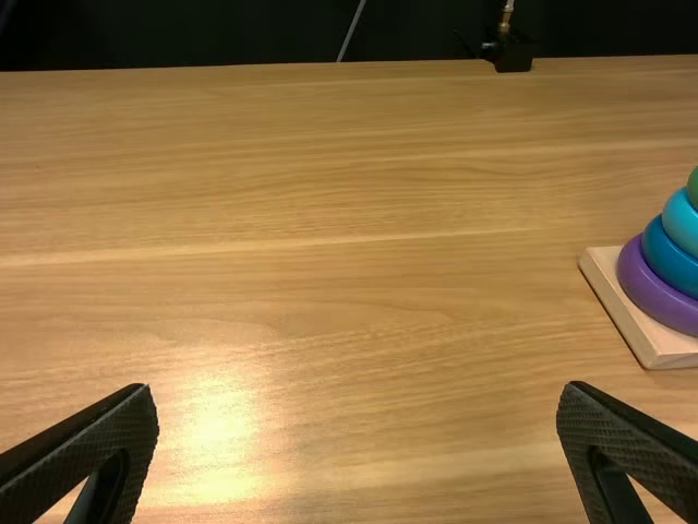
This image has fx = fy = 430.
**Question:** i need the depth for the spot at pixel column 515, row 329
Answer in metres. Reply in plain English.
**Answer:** From the lens, the spot at pixel column 515, row 329 is about 0.257 metres away.

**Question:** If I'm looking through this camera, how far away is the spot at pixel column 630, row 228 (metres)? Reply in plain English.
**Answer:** Measured from the camera, the spot at pixel column 630, row 228 is 0.326 metres away.

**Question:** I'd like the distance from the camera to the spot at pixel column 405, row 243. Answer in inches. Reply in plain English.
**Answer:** The estimated depth of the spot at pixel column 405, row 243 from the camera is 12.2 inches.

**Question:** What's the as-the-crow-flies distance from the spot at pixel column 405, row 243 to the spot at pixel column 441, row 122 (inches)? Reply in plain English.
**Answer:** In the real scene, the spot at pixel column 405, row 243 and the spot at pixel column 441, row 122 are separated by 7.7 inches, point to point.

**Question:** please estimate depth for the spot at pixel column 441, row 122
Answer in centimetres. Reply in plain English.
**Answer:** The distance from the camera to the spot at pixel column 441, row 122 is 44.4 centimetres.

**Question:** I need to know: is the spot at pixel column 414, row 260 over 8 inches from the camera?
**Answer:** yes

